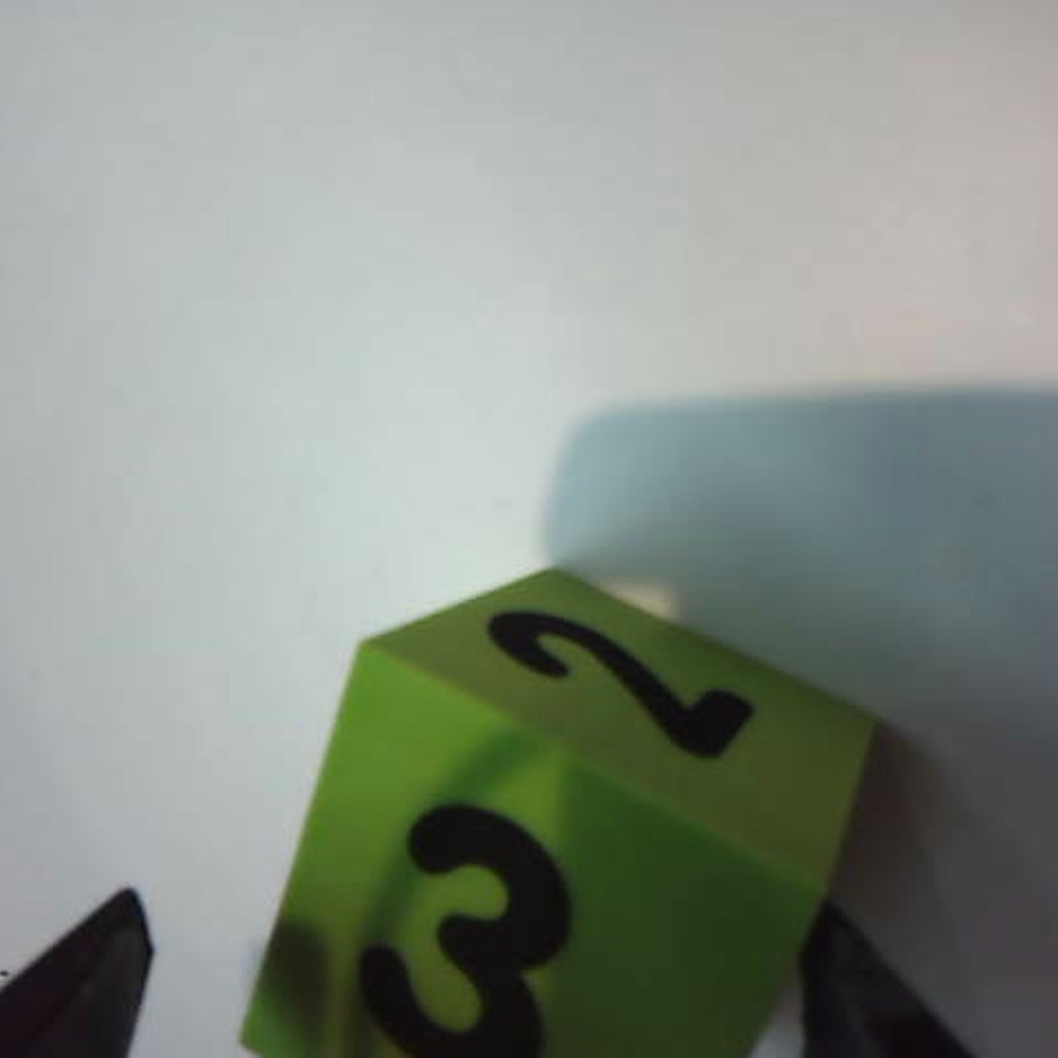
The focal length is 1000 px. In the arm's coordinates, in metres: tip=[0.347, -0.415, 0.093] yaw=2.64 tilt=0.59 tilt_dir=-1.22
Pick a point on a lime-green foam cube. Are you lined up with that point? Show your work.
Lime-green foam cube: pixel (560, 849)
Where the gripper would land: (468, 931)
Gap right in the image ≈ 0.009 m
Gap up in the image ≈ 0.011 m
Image right, in the arm's axes = (cos(yaw), sin(yaw)) = (cos(2.64), sin(2.64)) = (-0.877, 0.481)
Image up, in the arm's axes = (-sin(yaw), cos(yaw)) = (-0.481, -0.877)
Move = gap right × image right + gap up × image up = 0.009 × (-0.877, 0.481) + 0.011 × (-0.481, -0.877) = (-0.013, -0.005) m
New position = tip + move = (0.347, -0.415) + (-0.013, -0.005) = (0.334, -0.420) m
Distance to move = √((-0.013)² + (-0.005)²) = 0.014 m
Lined up (within 0.02 m)? 0.014 < 0.02, so yes
